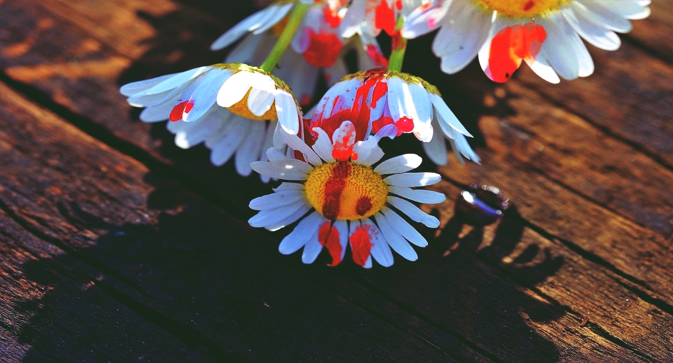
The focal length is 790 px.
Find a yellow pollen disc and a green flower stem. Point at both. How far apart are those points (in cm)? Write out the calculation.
Yellow pollen disc: pixel (346, 191), depth ≈ 16.2 cm
Green flower stem: pixel (397, 49), depth ≈ 17.3 cm
Gap in the image plane ≈ 3.3 cm
Depth gap = 17.3 - 16.2 = 1.1 cm
Straight-line distance = √(gap in the image plane² + depth gap²) = √(3.3² + 1.1²) = 3.5 cm
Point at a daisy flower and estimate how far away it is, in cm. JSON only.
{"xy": [345, 199], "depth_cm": 16.3}
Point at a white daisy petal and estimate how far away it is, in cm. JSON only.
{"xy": [282, 169], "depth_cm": 16.3}
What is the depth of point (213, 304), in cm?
16.8
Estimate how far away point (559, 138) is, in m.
0.20
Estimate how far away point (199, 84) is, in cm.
16.3
